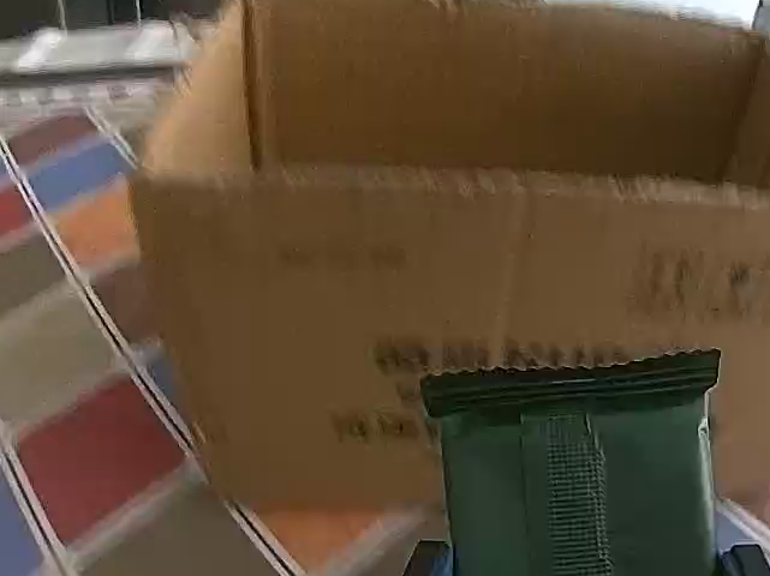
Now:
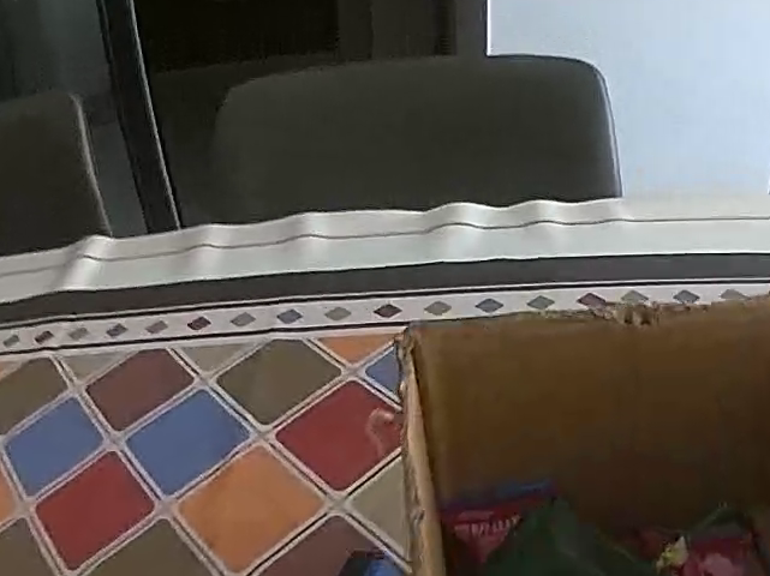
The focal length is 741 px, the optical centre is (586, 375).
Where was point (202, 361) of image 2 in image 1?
[112, 118]
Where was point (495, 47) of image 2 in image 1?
out of view
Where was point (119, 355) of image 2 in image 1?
[43, 117]
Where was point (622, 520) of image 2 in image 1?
hidden
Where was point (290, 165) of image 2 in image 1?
out of view
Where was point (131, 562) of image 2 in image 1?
out of view
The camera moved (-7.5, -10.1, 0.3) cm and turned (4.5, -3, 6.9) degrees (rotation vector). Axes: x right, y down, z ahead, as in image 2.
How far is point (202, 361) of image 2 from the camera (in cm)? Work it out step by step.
Same point in image 1: (112, 118)
Lens distortion: too large to triangulate
Depth ~ 45.7 cm
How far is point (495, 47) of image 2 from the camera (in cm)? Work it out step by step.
Same point in image 1: out of view, so can't triangulate
Depth ~ 123.1 cm
